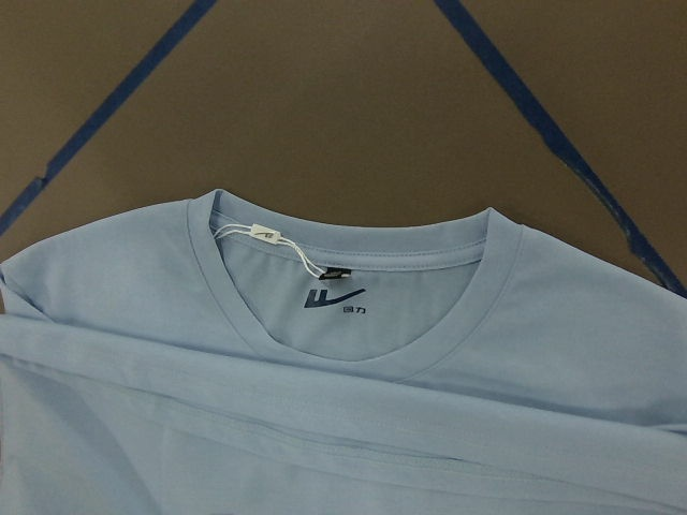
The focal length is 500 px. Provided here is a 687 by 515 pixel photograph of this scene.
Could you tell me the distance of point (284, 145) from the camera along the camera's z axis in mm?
290

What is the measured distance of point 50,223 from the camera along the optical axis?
13.22 inches

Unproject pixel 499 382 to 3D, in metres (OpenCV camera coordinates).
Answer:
(0.087, 0.071, 0.279)

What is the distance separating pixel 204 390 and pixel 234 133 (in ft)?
0.540

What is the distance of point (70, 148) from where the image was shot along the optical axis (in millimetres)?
324

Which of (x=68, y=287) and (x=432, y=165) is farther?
(x=68, y=287)

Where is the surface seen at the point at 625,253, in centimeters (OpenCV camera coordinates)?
(14.3, -0.1, 25.4)

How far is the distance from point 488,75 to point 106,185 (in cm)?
24.2

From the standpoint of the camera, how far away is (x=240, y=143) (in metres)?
0.296

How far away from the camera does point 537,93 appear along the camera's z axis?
0.254 meters

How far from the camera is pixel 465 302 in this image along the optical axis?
0.277 meters

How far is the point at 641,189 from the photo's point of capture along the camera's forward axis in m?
0.248

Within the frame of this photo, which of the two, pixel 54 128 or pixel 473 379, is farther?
pixel 54 128

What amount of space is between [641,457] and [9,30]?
45.9 centimetres

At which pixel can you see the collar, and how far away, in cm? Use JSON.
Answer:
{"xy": [354, 367], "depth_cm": 29.8}

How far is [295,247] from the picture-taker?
0.971 feet

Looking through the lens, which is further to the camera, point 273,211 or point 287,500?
point 287,500

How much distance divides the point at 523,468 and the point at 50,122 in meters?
0.363
